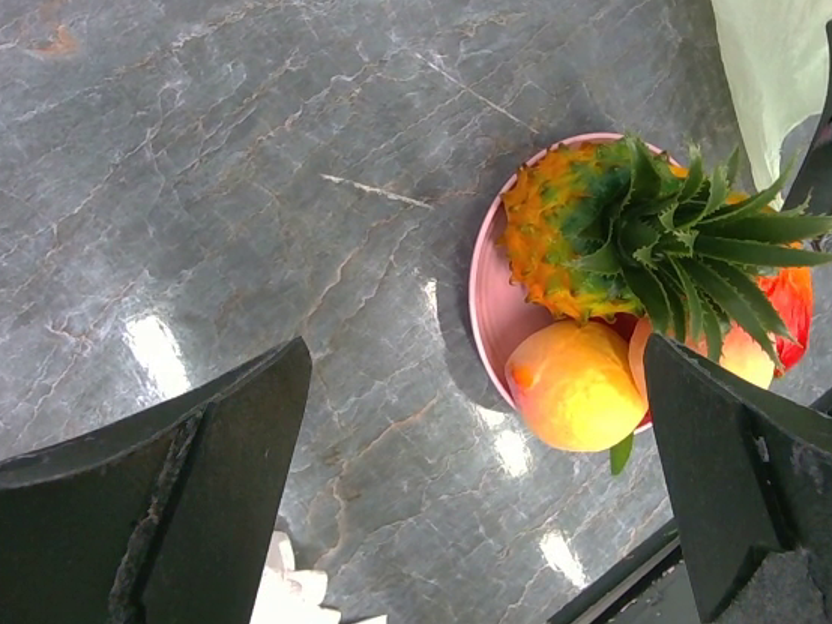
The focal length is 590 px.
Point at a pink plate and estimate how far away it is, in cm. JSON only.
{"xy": [505, 320], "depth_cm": 36.3}
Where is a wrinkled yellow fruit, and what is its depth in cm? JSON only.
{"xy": [578, 399], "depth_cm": 31.3}
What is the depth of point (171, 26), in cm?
29.7
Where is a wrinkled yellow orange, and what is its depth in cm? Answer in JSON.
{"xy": [745, 359], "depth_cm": 27.8}
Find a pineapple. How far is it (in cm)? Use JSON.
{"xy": [614, 231], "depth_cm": 26.8}
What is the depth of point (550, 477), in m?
0.401
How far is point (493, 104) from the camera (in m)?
0.372
